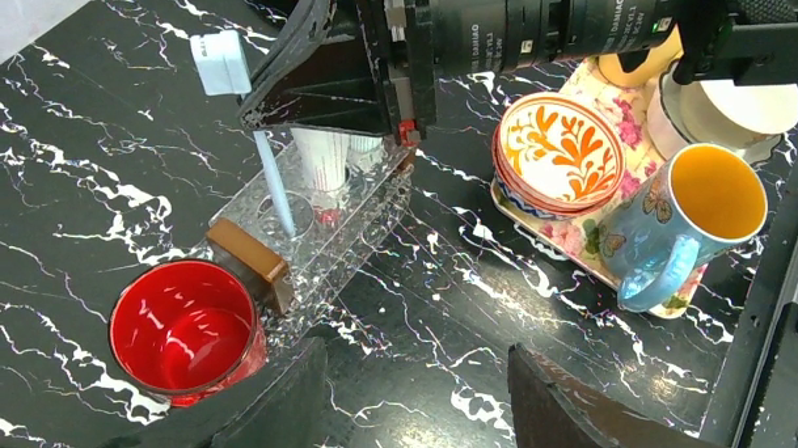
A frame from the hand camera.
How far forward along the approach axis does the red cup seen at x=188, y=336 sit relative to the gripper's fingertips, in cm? 14.1
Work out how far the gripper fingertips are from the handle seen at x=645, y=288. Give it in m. 0.306
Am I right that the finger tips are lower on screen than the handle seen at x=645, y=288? yes
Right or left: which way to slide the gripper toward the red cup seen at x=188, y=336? left
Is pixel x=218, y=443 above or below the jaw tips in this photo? below
